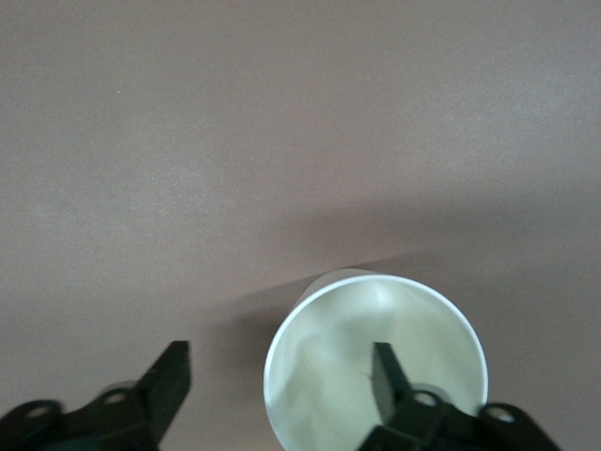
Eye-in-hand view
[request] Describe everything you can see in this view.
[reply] A white cup with a round, open rim sits on a plain greyish-brown surface, casting soft shadows. My two black gripper fingers reach in from the bottom edge, with the right one overlapping the cup's opening. The rest of the surface looks bare.
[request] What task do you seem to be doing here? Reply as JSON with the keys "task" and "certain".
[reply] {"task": "possibly grasping or releasing a white cup by its side", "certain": false}
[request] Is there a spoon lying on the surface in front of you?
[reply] No, there is no spoon in view.
[request] At what distance from the camera does the cup at [330, 376] appear? Round it.
[reply] 20 cm
